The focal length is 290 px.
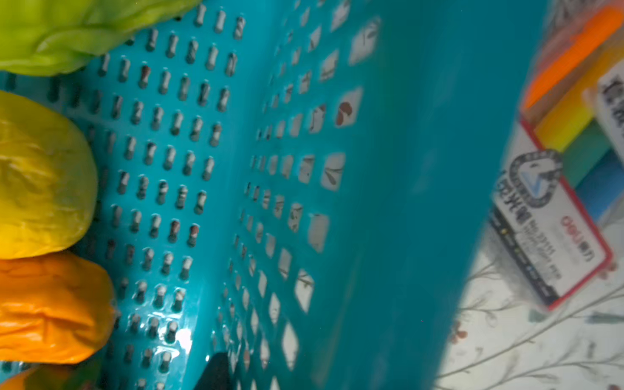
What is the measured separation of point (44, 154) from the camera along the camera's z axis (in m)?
0.083

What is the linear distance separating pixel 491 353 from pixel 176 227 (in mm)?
178

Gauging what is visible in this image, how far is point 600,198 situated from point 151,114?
0.208 metres

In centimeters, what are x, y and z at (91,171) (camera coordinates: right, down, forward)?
(-8.5, -0.8, 9.9)

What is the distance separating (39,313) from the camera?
86mm

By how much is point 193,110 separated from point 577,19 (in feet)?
0.597

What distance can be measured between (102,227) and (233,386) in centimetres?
9.0

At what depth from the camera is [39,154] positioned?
8.2 centimetres

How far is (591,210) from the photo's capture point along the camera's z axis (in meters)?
0.155

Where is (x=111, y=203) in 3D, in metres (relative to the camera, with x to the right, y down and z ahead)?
(-0.090, 0.003, 0.116)

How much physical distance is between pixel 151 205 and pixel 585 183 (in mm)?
200

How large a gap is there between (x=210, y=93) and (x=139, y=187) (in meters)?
0.051

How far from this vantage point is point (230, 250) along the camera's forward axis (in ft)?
0.412

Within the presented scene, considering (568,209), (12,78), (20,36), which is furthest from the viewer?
(568,209)

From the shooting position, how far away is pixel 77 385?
10.1 centimetres

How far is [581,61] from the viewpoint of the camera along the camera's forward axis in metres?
0.150

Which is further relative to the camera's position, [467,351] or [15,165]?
[467,351]

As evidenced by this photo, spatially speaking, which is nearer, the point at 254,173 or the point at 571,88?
the point at 254,173

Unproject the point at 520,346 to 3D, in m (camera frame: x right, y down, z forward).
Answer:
(0.111, 0.078, 0.172)

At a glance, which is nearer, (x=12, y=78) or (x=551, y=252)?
(x=12, y=78)

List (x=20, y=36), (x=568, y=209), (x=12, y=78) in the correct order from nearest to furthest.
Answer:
(x=20, y=36), (x=12, y=78), (x=568, y=209)

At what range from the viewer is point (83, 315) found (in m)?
0.094

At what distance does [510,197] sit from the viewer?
14.4 centimetres
